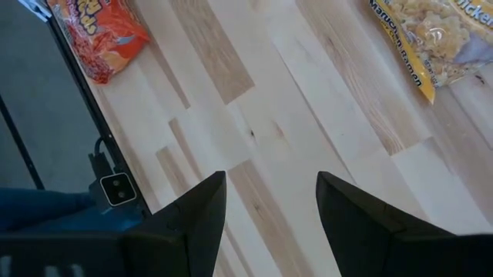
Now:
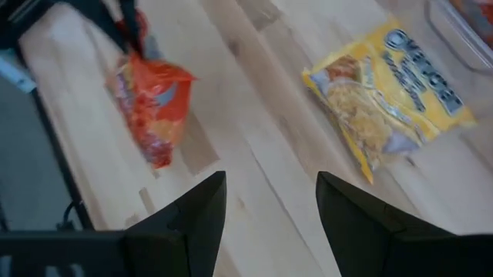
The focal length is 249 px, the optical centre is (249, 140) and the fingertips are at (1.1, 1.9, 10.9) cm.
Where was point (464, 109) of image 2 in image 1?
out of view
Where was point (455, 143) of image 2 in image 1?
out of view
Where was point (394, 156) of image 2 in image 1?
[466, 68]
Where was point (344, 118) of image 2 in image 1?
[408, 25]
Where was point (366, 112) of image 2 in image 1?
[438, 15]
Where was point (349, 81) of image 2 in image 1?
out of view
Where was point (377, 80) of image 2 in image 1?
out of view
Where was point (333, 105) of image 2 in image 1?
[395, 11]
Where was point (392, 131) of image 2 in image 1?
[470, 36]
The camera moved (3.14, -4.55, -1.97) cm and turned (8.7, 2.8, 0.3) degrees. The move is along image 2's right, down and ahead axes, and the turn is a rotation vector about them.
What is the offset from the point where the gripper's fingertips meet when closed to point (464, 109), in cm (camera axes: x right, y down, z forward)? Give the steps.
In image 1: out of view, so can't triangulate
Estimated depth: about 23.1 cm
Right of the camera: about 20.2 cm
Down from the camera: about -2.9 cm
From the fingertips = (right, down, depth) - fingertips = (20.2, -2.9, 23.1) - (1.1, 1.9, 10.9) = (19.1, -4.8, 12.2) cm
Between the fingers? no
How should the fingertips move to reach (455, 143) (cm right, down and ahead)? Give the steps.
In image 1: out of view, so can't triangulate
Estimated depth: about 25.9 cm
Right of the camera: about 21.7 cm
Down from the camera: about 0.3 cm
From the fingertips = (right, down, depth) - fingertips = (21.7, 0.3, 25.9) - (1.1, 1.9, 10.9) = (20.6, -1.6, 15.0) cm
Between the fingers? no
